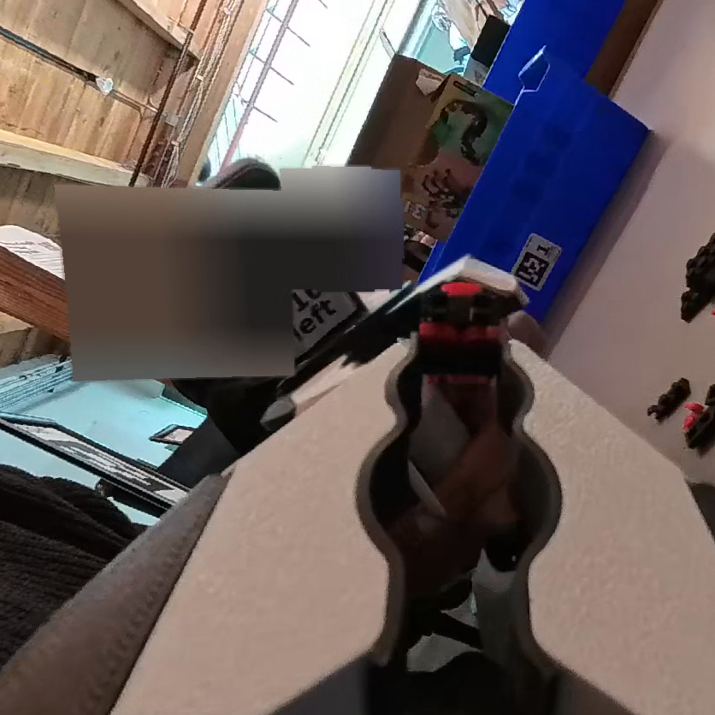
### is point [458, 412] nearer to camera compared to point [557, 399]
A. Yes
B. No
B.

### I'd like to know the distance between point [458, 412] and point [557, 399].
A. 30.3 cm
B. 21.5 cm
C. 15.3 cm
C.

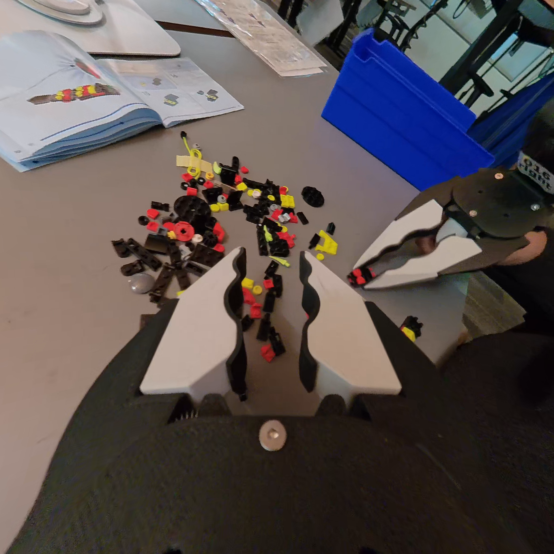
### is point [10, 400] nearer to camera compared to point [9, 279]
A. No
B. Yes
B.

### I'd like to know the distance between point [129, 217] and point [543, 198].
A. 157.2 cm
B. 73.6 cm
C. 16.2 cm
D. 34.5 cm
D.

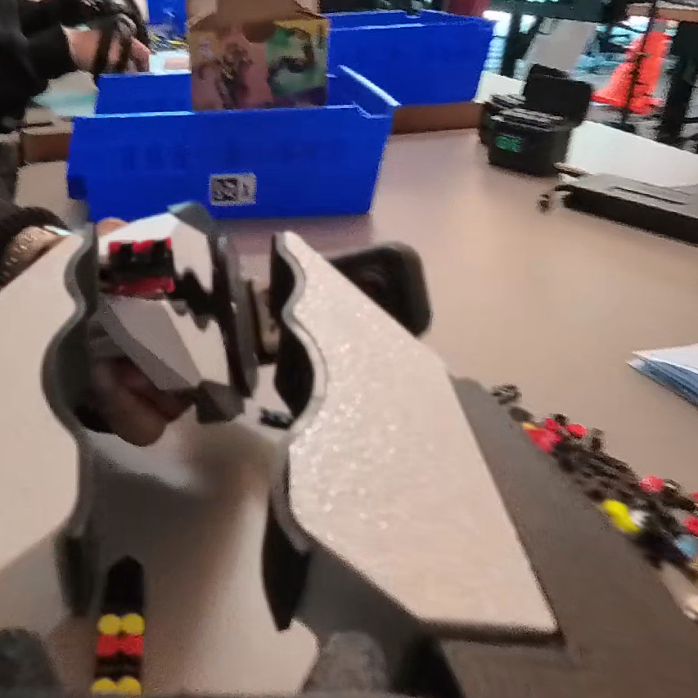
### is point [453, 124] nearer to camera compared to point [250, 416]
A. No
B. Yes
A.

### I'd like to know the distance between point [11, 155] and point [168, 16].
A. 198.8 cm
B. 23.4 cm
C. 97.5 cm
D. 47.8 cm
D.

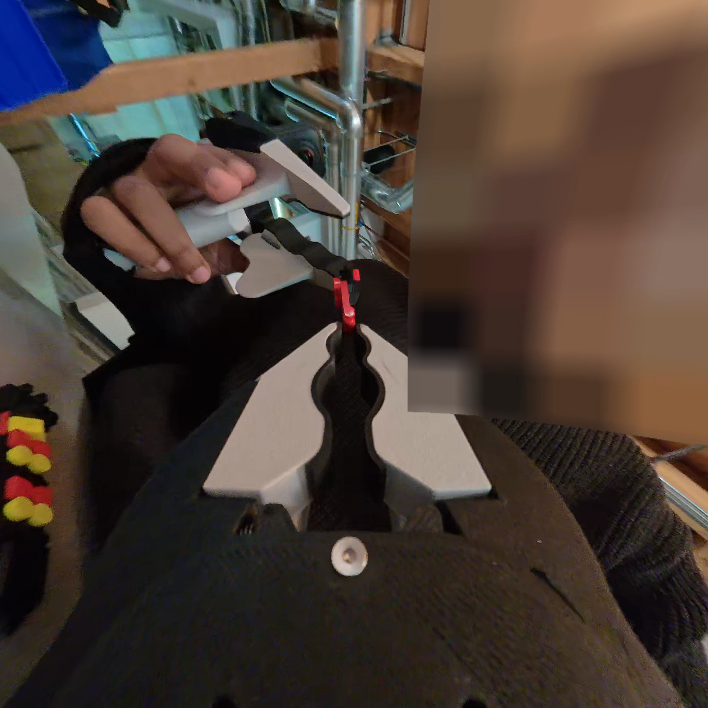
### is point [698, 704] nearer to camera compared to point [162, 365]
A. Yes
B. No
A.

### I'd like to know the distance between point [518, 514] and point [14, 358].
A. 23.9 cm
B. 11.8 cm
A.

